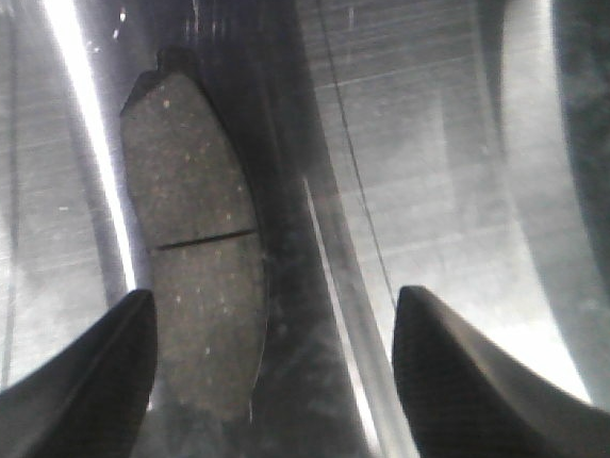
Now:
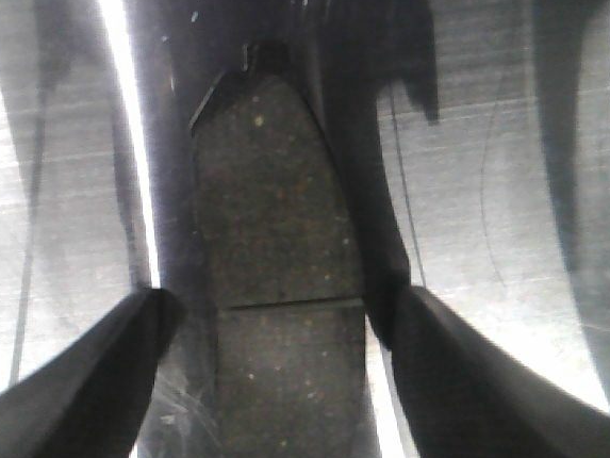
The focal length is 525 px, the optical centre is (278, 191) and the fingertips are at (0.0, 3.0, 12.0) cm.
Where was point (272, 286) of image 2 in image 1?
[188, 227]
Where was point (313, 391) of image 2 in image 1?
[227, 306]
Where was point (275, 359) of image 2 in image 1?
[195, 284]
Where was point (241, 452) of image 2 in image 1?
[175, 360]
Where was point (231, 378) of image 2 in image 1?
[164, 302]
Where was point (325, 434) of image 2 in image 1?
[238, 339]
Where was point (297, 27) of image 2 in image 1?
[193, 36]
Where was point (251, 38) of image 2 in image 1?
[160, 46]
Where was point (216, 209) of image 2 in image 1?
[141, 172]
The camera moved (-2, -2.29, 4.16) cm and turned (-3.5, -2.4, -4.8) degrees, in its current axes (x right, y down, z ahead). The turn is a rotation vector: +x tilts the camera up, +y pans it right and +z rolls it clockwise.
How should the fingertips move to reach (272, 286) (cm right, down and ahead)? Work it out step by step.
Match in image 1: (188, 227)
Lens distortion: small
Without the rotation = (188, 227) rotated by (3.5, 2.4, 4.8) degrees = (209, 188)
Parallax in y = 188 - 286 = -98 px
Pixels from centre = 188 - 191 = -3 px
Depth = (focal length × move down - pixels from centre × move ahead) / parallax = (525 × (-2.29) - (-3) × 4.16) / (-98) = (-1202.25 - (-12.48)) / (-98) = -1189.77 / (-98) = 12.1 cm
Right of the camera = (x - centre x) × depth / focal length = (272 - 278) × 12.1 / 525 = -0.1 cm
Down from the camera = (y - centre y) × depth / focal length = (286 - 191) × 12.1 / 525 = 2.2 cm
From the fingertips = (right, down, depth) - fingertips = (-0.1, 2.2, 12.1) - (0.0, 3.0, 12.0) = (-0.1, -0.8, 0.1) cm
Between the fingers? yes
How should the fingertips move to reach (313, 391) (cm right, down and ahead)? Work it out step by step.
Match in image 1: (227, 306)
Lens distortion: small
Without the rotation = (227, 306) rotated by (3.5, 2.4, 4.8) degrees = (242, 269)
Parallax in y = 269 - 391 = -122 px
Pixels from centre = 269 - 191 = 78 px
Depth = (focal length × move down - pixels from centre × move ahead) / parallax = (525 × (-2.29) - 78 × 4.16) / (-122) = (-1202.25 - 324.48) / (-122) = -1526.73 / (-122) = 12.5 cm
Right of the camera = (x - centre x) × depth / focal length = (313 - 278) × 12.5 / 525 = 0.8 cm
Down from the camera = (y - centre y) × depth / focal length = (391 - 191) × 12.5 / 525 = 4.8 cm
From the fingertips = (right, down, depth) - fingertips = (0.8, 4.8, 12.5) - (0.0, 3.0, 12.0) = (0.8, 1.8, 0.5) cm
Between the fingers? maybe
